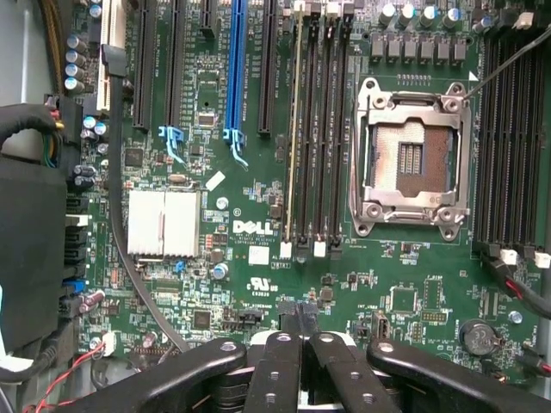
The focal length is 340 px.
the spot at pixel (x=437, y=189) z distance from camera (inches) = 8.6
3D dist the spot at pixel (x=437, y=102) to the spot at pixel (x=437, y=189) (inches) = 2.2
the spot at pixel (x=263, y=32) distance from lens (inches) = 8.6
range to the spot at pixel (x=516, y=67) (inches) = 8.5
the spot at pixel (x=530, y=345) z distance from camera (inches) = 8.7
the spot at pixel (x=72, y=172) camera distance (inches) = 8.7
line length the spot at pixel (x=530, y=345) to the spot at pixel (x=72, y=172) (inches) = 12.6
which farther the spot at pixel (x=23, y=244) or the spot at pixel (x=437, y=102) = spot at pixel (x=437, y=102)
